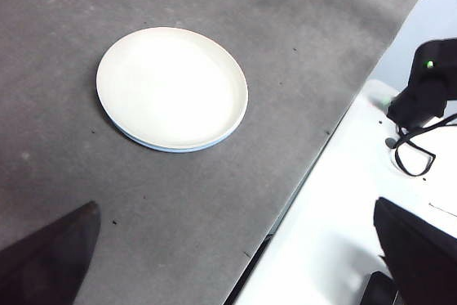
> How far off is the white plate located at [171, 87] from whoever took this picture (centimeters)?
The white plate located at [171, 87] sits about 52.9 centimeters away.
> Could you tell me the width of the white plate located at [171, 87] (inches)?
I'd put it at 8.0 inches.
